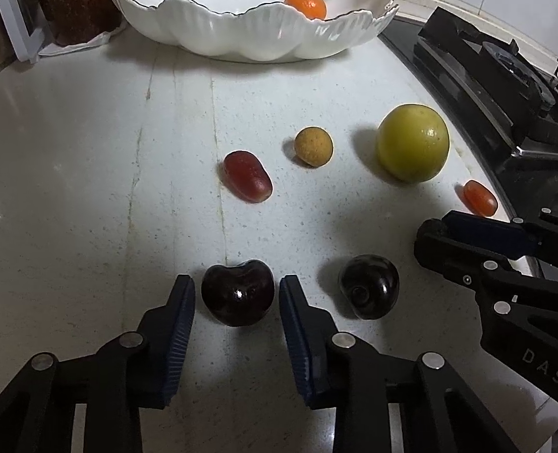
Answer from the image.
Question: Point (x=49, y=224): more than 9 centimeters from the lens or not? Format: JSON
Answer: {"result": true}

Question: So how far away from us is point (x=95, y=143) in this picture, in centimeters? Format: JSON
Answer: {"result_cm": 16.7}

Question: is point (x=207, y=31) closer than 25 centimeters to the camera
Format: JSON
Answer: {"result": true}

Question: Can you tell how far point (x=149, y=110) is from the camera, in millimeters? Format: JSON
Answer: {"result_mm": 188}

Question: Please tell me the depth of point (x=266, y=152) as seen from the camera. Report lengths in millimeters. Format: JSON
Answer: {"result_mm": 180}

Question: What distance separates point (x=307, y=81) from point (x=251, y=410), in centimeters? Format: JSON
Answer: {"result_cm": 22.8}

